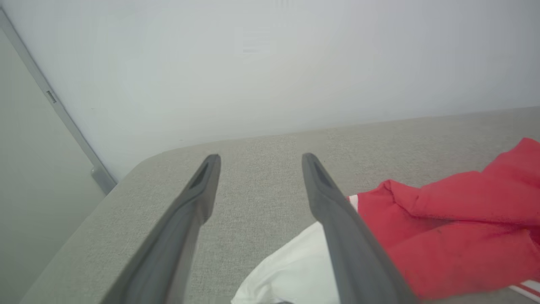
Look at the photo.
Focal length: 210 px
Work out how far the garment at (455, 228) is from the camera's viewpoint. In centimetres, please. 17.9
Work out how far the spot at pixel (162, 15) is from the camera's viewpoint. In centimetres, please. 48.4
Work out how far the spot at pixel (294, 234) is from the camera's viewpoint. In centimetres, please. 23.5
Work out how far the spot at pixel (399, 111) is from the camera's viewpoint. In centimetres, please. 57.5
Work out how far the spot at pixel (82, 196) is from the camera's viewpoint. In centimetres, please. 65.8
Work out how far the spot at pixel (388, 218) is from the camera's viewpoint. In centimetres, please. 21.2
